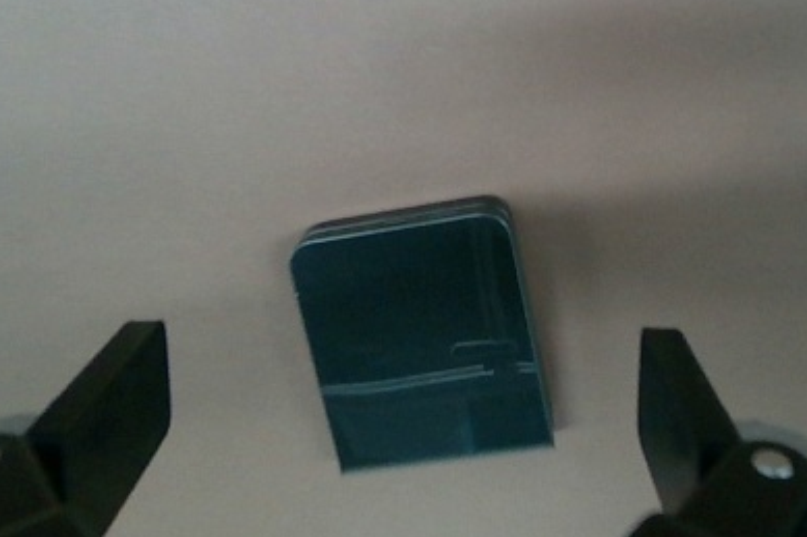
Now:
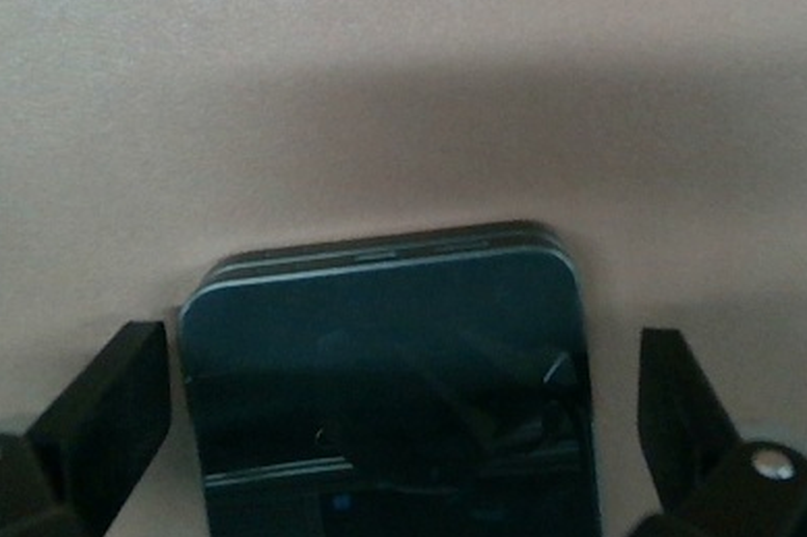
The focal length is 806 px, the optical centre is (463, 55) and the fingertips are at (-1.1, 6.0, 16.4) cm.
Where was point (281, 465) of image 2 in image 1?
[378, 382]
